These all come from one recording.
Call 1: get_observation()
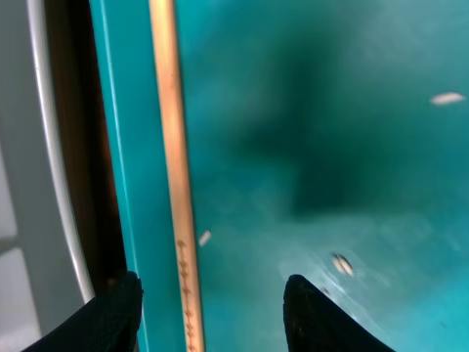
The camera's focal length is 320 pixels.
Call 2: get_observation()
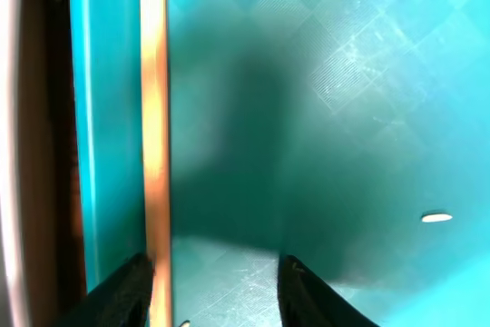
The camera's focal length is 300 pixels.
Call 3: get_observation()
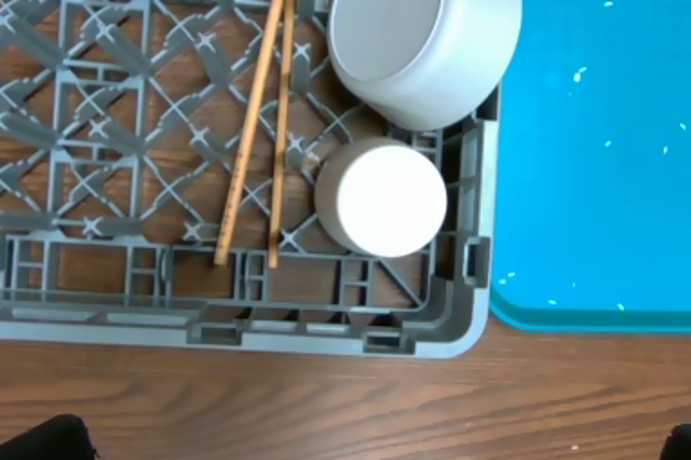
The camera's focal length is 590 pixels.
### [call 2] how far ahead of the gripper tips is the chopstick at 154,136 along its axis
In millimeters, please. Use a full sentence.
Looking down the gripper's axis, the fingertips are behind the chopstick at 154,136 by 13 millimetres.

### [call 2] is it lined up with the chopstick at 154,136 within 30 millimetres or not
no

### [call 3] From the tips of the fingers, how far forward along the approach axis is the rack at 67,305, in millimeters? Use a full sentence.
The remaining forward travel before the fingers are even with the rack at 67,305 is 227 millimetres.

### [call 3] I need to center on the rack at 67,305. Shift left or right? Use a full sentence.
To center on the rack at 67,305, the arm must translate left.

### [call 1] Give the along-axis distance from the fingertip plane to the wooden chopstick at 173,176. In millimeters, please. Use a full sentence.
Along where the gripper points, the separation between its tips and the wooden chopstick at 173,176 is 39 millimetres.

